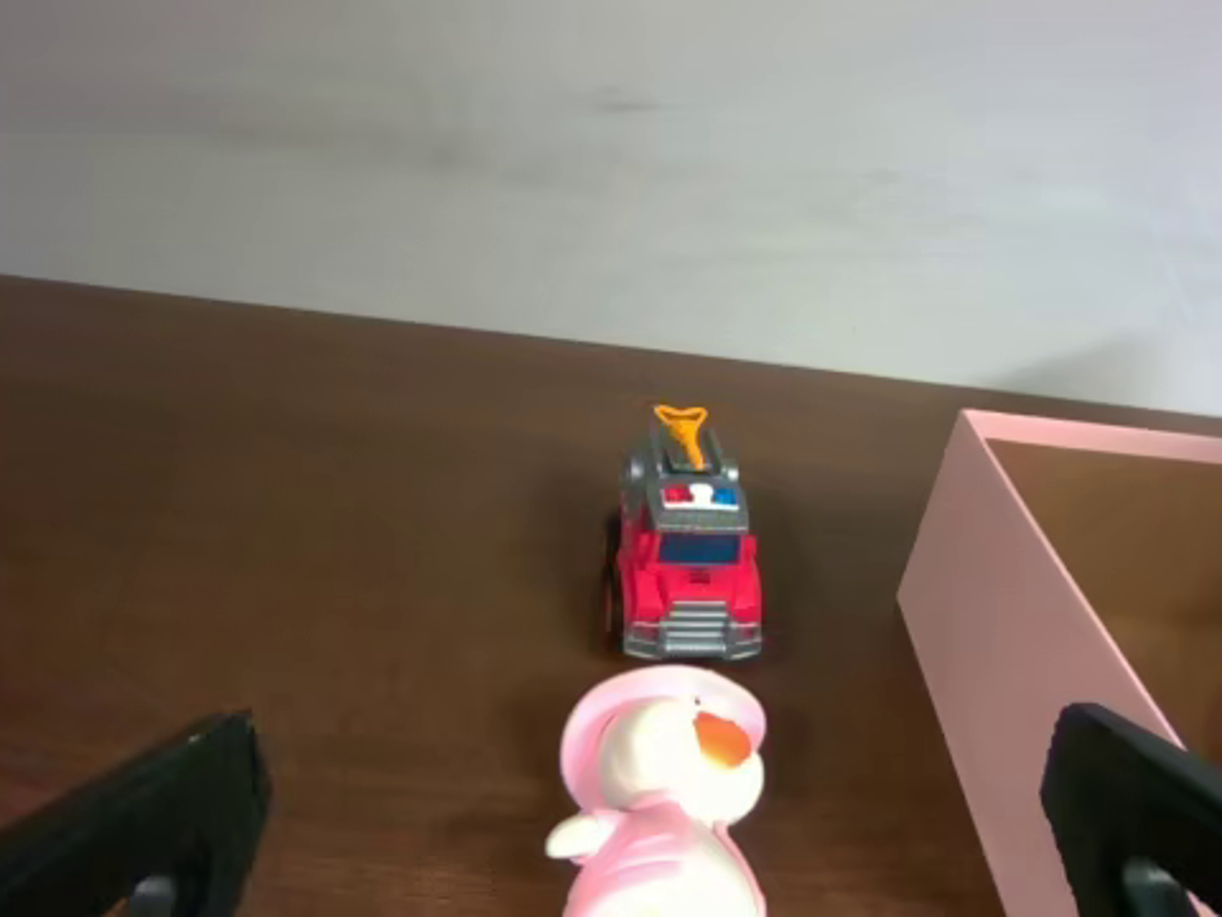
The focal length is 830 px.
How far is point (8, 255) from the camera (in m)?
0.613
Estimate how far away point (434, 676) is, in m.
0.324
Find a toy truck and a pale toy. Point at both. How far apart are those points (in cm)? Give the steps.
Toy truck: pixel (678, 582), depth ≈ 31.8 cm
Pale toy: pixel (668, 724), depth ≈ 25.1 cm
Offset in the image plane ≈ 3.4 cm
Depth offset = 31.8 - 25.1 = 6.7 cm
Straight-line distance = sqrt(offset in the image plane^2 + depth offset^2) = sqrt(3.4^2 + 6.7^2) = 7.5 cm
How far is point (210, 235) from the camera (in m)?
0.600
